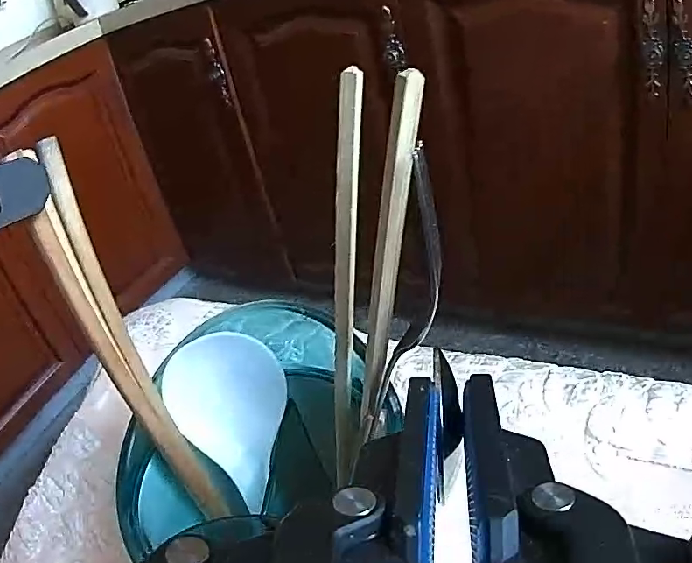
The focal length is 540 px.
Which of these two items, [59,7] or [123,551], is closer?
[123,551]

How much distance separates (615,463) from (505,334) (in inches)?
34.57

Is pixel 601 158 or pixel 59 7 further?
pixel 59 7

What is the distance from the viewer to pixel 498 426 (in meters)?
0.099

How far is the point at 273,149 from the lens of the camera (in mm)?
1083

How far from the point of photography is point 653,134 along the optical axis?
66.9 cm

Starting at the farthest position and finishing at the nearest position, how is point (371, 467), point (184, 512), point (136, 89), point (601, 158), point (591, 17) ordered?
1. point (136, 89)
2. point (601, 158)
3. point (591, 17)
4. point (184, 512)
5. point (371, 467)

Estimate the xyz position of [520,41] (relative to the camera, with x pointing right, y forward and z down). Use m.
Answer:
(0.244, 0.698, -0.349)

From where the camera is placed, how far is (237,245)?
4.441 ft

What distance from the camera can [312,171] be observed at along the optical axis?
1.067m

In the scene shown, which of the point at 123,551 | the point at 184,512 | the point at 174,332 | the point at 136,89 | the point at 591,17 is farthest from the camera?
the point at 136,89

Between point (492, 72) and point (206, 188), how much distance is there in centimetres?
76.9

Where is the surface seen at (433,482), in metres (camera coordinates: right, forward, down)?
(0.014, 0.087, 0.034)

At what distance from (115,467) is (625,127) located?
75.6 cm

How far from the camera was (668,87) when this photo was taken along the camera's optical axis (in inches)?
24.24

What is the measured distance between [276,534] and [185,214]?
1.399m

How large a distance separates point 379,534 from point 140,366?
0.156 m

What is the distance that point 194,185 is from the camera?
1292mm

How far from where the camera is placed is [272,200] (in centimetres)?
118.3

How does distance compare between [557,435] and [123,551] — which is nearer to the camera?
[557,435]

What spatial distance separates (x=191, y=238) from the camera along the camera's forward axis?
1449mm

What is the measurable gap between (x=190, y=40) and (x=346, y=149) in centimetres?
100.8

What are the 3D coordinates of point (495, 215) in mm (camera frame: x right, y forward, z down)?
(259, 911, -114)
